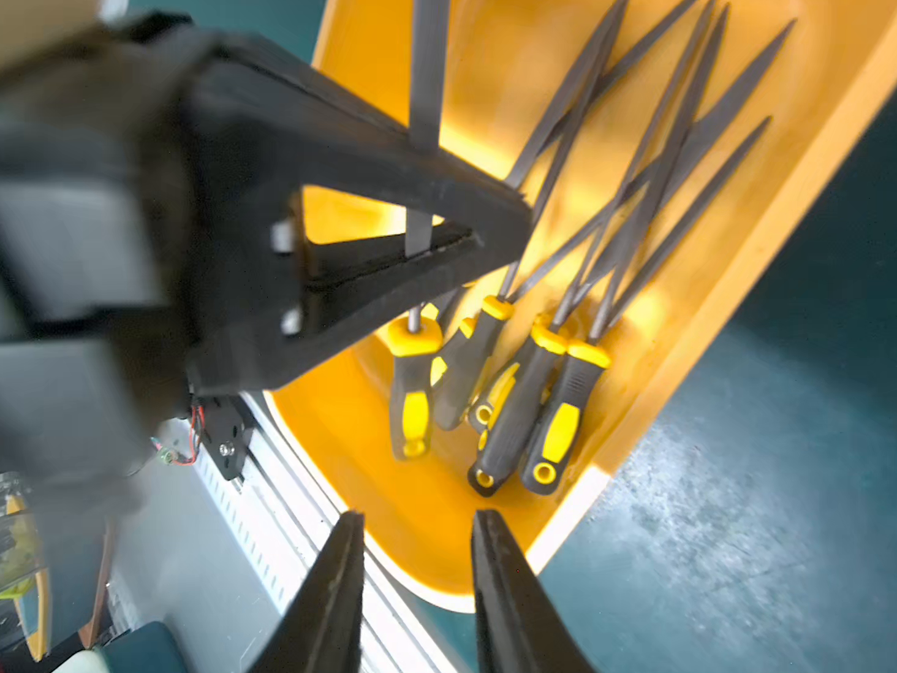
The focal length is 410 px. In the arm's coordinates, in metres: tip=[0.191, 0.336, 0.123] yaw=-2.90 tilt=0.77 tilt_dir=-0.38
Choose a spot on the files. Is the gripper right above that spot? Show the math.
Files: pixel (509, 411)
Spot straight below the gripper: (544, 432)
Offset right in the image ≈ -0.015 m
Offset up in the image ≈ 0.006 m
Image right, in the arm's axes = (cos(yaw), sin(yaw)) = (cos(-2.90), sin(-2.90)) = (-0.971, -0.239)
Image up, in the arm's axes = (-sin(yaw), cos(yaw)) = (0.239, -0.971)
Move = offset right × image right + offset up × image up = -0.015 × (-0.971, -0.239) + 0.006 × (0.239, -0.971) = (0.016, -0.002) m
Target = tip + move = (0.191, 0.336) + (0.016, -0.002) = (0.207, 0.334) m
Length of the move = √(0.016² + (-0.002)²) = 0.016 m
Lined up (within 0.02 m)? 0.016 < 0.02, so yes
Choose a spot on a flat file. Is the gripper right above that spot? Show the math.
Flat file: pixel (422, 41)
Spot straight below the gripper: (544, 432)
Offset right in the image ≈ 0.010 m (measured in the arm's xy plane; from this camera angle, the point appears left of the landing spot)
Offset up in the image ≈ 0.099 m
Image right, in the arm's axes = (cos(yaw), sin(yaw)) = (cos(-2.90), sin(-2.90)) = (-0.971, -0.239)
Image up, in the arm's axes = (-sin(yaw), cos(yaw)) = (0.239, -0.971)
Move = offset right × image right + offset up × image up = 0.010 × (-0.971, -0.239) + 0.099 × (0.239, -0.971) = (0.014, -0.099) m
Target = tip + move = (0.191, 0.336) + (0.014, -0.099) = (0.205, 0.237) m
Length of the move = √(0.014² + (-0.099)²) = 0.100 m
Lined up (within 0.02 m)? 0.100 ≥ 0.02, so no
